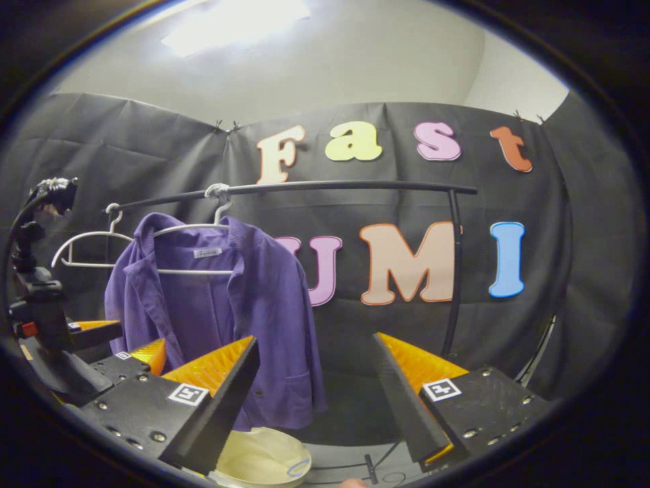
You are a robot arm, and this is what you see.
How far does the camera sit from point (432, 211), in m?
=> 0.685 metres.
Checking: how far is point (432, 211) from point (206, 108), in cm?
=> 158.6 centimetres.
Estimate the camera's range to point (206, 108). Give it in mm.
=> 1076 millimetres.
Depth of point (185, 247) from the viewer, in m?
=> 0.375 metres.
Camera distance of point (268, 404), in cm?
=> 40.3 centimetres.
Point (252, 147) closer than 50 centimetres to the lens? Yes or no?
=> No.
